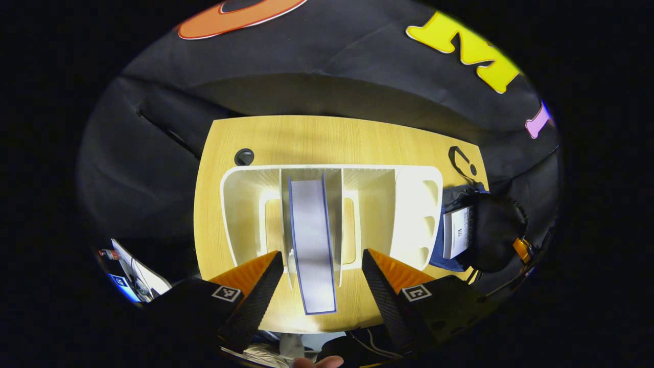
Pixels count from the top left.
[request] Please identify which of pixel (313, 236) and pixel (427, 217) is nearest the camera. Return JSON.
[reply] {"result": "pixel (313, 236)"}
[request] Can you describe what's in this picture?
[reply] A fisheye view shows a two-fingered gripper over a light wooden table with a cream compartmented organizer, a long pale blue-edged item in the middle, a dark item on the right, and colourful letters on a black backdrop.
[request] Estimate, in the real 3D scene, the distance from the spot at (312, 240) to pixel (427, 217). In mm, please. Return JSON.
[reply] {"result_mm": 208}
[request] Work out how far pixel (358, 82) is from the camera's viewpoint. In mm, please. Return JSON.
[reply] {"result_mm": 274}
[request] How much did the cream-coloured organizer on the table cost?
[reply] Can't tell from the photo.
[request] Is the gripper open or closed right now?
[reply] The gripper is open, with a gap between its two fingers.
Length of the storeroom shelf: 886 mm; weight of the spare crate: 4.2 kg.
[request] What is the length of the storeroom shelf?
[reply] 886 mm
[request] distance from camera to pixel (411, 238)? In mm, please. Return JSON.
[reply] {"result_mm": 235}
